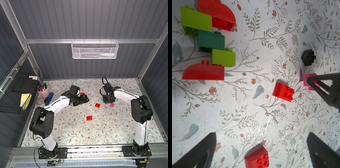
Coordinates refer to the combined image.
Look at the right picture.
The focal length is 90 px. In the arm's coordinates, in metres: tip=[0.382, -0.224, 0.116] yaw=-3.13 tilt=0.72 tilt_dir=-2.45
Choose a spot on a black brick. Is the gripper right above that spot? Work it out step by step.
Black brick: pixel (308, 57)
Where the gripper would land: (231, 111)
Offset right in the picture ≈ 0.212 m
Offset up in the picture ≈ 0.113 m
Picture right, in the arm's axes = (cos(yaw), sin(yaw)) = (cos(-3.13), sin(-3.13)) = (-1.000, -0.012)
Picture up, in the arm's axes = (-sin(yaw), cos(yaw)) = (0.012, -1.000)
Move = offset right * picture right + offset up * picture up = 0.212 * (-1.000, -0.012) + 0.113 * (0.012, -1.000) = (-0.211, -0.116) m
New position = tip + move = (0.382, -0.224) + (-0.211, -0.116) = (0.171, -0.340) m
Length of the move = sqrt((-0.211)^2 + (-0.116)^2) = 0.241 m
Lined up (within 0.02 m)? 0.241 >= 0.02, so no
